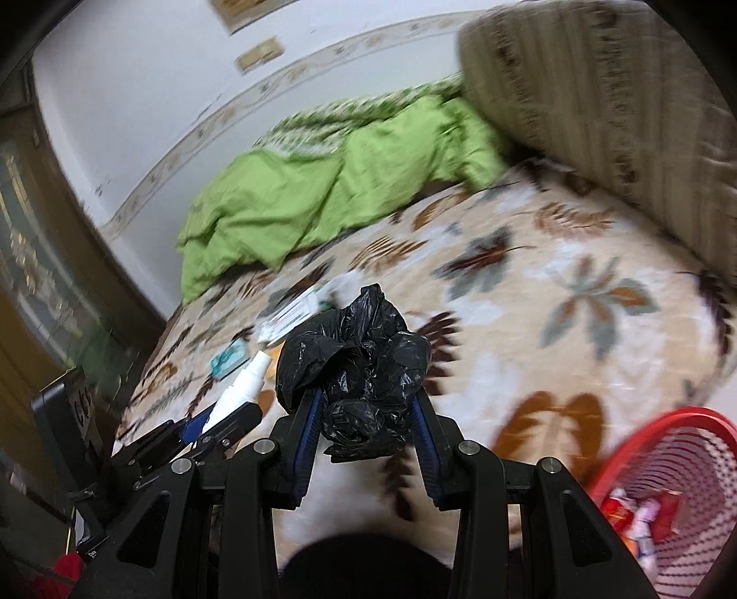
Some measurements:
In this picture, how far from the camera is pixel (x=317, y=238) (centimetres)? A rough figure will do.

roughly 70 centimetres

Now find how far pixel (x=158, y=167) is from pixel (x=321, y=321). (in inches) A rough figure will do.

roughly 48 inches

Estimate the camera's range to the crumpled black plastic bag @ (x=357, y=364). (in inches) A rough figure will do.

roughly 5 inches

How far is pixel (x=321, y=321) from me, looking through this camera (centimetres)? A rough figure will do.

roughly 14 centimetres

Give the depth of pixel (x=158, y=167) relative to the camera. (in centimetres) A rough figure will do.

roughly 81 centimetres

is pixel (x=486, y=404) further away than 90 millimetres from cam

yes

